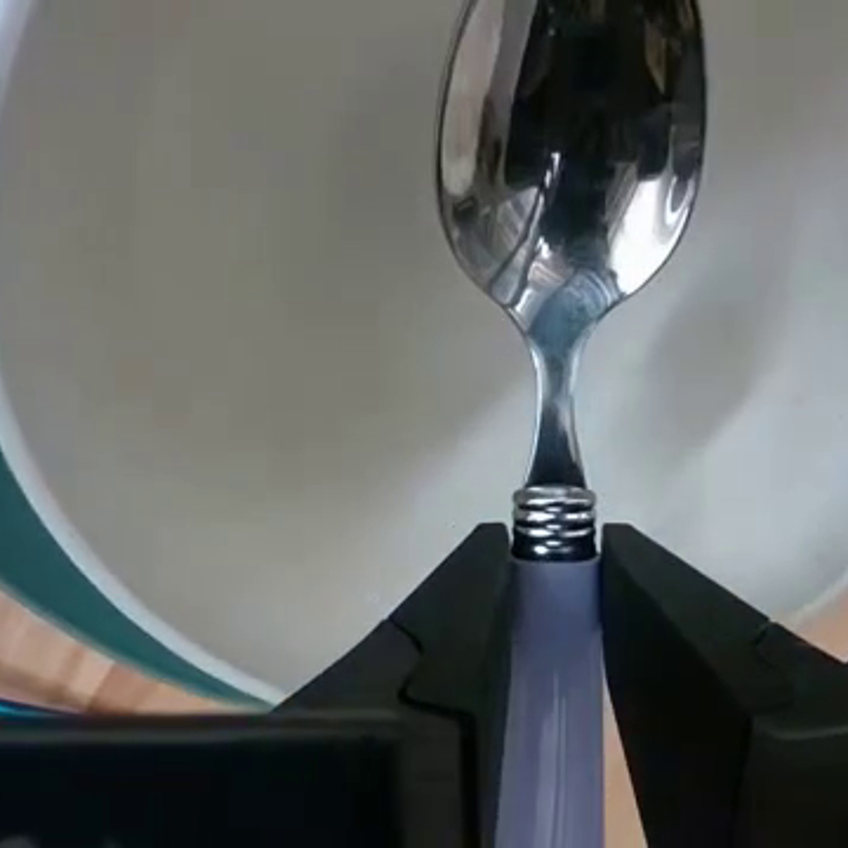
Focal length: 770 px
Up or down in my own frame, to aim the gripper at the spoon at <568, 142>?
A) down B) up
B) up
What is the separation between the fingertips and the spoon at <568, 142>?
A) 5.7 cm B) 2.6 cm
A) 5.7 cm
